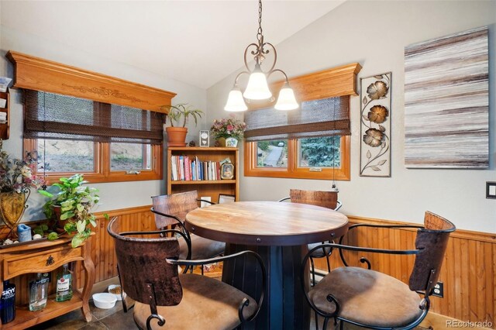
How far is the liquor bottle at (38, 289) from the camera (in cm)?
195.6
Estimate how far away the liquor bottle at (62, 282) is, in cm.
209.8
